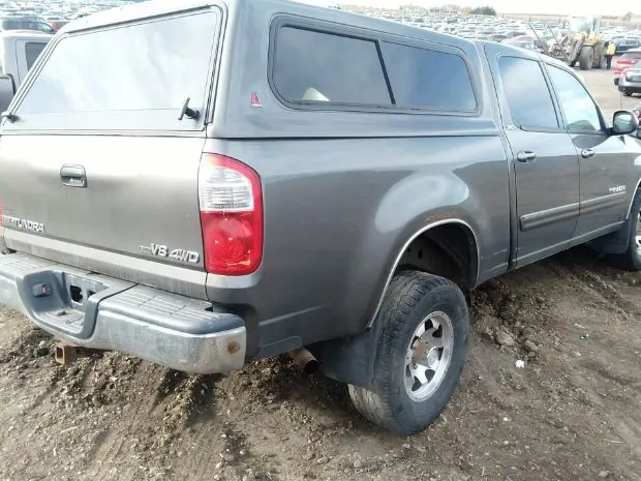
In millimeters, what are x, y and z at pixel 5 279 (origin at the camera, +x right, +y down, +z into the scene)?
(-1456, 181, 3023)

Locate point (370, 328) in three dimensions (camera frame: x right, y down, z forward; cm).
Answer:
(23, 40, 289)

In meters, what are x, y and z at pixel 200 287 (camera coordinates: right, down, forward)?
(-0.46, 0.18, 2.48)

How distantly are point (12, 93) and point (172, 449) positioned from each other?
278 inches

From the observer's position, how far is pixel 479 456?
3.05 m

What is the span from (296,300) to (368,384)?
1.99 ft

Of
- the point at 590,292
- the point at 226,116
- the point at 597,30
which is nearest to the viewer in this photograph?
the point at 226,116

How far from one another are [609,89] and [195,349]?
2526 cm

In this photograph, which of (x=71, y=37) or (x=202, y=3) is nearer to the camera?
(x=202, y=3)

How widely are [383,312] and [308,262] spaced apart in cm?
55

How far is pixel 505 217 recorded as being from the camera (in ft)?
12.3

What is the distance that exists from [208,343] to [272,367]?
152 cm

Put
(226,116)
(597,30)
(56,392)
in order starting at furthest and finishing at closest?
(597,30) > (56,392) > (226,116)

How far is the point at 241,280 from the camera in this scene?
7.91ft

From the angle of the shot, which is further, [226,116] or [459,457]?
[459,457]

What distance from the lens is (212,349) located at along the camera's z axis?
92.8 inches

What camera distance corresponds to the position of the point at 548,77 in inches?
179

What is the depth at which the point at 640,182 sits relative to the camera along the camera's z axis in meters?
5.58

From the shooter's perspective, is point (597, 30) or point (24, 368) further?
point (597, 30)

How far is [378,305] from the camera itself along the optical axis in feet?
9.37

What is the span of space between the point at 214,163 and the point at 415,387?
1.62 metres

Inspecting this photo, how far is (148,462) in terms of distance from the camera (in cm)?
297

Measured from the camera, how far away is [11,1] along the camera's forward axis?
2233 inches
